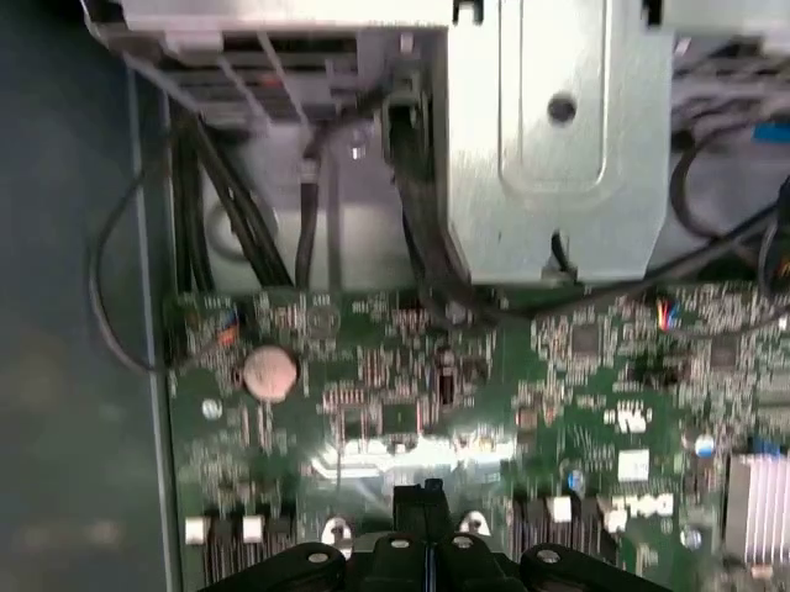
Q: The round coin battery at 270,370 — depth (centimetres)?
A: Approximately 18.2 cm
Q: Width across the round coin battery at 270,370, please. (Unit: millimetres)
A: Approximately 21 mm
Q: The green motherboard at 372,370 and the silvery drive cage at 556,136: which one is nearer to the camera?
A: The silvery drive cage
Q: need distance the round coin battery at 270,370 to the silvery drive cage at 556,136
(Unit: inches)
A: Approximately 5.0 in
